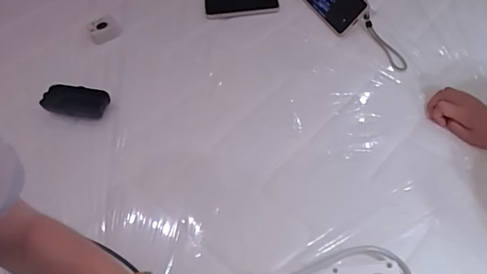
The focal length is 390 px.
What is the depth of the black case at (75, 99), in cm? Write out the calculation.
Opposite edges: (42, 95), (107, 107)
Physical size: about 11.4 cm
Apparent size = sqrt((107 - 42)^2 + (107 - 95)^2) = 66 px
Distance = focal length * physical size / apparent size = 390 * 11.4 / 66 = 67.4 cm
